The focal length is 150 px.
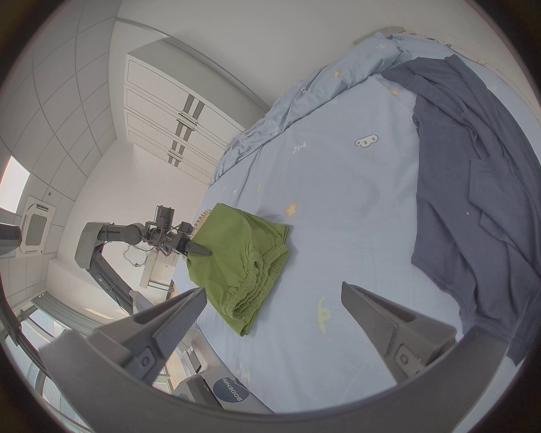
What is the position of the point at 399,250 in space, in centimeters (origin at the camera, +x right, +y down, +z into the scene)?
(17.2, 4.5, 15.3)

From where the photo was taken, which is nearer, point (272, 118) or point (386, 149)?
point (386, 149)

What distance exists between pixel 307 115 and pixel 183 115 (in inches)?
56.46

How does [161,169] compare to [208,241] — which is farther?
[161,169]

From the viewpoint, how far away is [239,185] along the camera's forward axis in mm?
716

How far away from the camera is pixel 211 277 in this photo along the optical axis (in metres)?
0.319

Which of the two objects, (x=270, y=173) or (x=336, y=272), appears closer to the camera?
(x=336, y=272)

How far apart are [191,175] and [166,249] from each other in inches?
95.77

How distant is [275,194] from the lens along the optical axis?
17.10 inches

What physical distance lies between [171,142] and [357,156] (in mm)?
2224

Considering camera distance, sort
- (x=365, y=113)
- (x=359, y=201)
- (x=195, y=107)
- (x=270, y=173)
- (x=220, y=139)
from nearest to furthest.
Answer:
(x=359, y=201) < (x=365, y=113) < (x=270, y=173) < (x=195, y=107) < (x=220, y=139)

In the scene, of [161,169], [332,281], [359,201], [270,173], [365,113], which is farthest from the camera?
[161,169]

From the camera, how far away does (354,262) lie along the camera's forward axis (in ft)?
0.642

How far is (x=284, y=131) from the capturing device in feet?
2.026

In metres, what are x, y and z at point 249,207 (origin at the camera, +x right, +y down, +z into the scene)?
(-0.074, -0.034, 0.522)

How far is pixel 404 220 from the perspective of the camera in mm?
161

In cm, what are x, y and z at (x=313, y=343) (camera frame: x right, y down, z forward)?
(6.6, 19.3, 17.6)

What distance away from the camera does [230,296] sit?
28.1cm

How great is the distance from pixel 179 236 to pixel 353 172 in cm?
44.1

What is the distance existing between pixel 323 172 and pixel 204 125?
60.96 inches

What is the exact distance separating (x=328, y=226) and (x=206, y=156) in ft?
6.599

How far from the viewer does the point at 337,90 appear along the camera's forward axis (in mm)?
413

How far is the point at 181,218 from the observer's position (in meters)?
2.718
